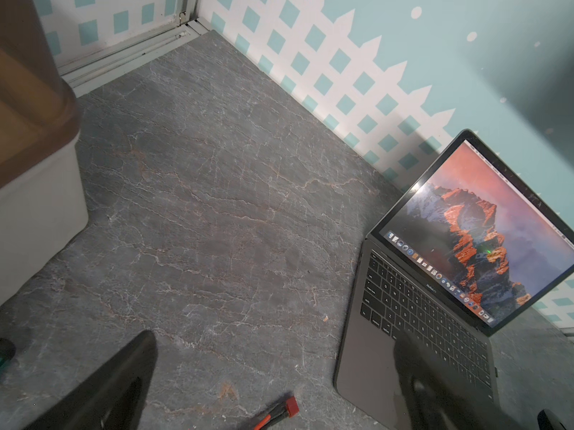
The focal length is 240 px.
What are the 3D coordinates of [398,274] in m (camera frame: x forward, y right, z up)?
(0.406, 0.180, -0.090)

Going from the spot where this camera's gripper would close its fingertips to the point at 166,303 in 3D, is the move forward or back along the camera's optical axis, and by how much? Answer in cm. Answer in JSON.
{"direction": "forward", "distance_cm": 12.9}

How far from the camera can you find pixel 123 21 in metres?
0.357

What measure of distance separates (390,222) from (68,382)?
410mm

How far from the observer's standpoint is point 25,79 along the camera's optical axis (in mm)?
92

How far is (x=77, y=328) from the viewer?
185 mm

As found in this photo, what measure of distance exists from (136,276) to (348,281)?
0.881 ft

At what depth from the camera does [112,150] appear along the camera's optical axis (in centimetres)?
25.5

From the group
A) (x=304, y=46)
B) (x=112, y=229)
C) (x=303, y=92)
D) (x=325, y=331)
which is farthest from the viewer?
(x=303, y=92)

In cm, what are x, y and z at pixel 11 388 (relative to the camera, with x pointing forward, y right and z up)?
(15.6, -18.9, -11.2)

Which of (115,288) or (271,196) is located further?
(271,196)

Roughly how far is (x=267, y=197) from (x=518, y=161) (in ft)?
1.574

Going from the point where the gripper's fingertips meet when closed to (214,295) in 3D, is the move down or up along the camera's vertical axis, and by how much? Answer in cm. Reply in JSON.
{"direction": "down", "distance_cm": 3.1}

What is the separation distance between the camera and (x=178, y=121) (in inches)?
12.46

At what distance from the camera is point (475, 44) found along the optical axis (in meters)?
0.379

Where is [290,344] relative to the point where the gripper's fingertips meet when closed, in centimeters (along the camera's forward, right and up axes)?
(17.6, 0.8, -8.7)

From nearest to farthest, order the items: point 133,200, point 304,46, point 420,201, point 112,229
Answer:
1. point 112,229
2. point 133,200
3. point 420,201
4. point 304,46

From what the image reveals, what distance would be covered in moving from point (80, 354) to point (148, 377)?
149 millimetres

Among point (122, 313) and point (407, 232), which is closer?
point (122, 313)

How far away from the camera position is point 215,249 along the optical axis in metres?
0.271

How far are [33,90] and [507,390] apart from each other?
67.9 centimetres

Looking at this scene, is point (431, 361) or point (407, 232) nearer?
point (431, 361)

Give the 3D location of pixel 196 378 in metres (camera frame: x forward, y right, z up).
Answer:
(0.214, -0.082, -0.137)

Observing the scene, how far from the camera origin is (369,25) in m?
0.401

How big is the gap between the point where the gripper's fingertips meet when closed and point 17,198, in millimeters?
150

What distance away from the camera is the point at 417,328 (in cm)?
37.9
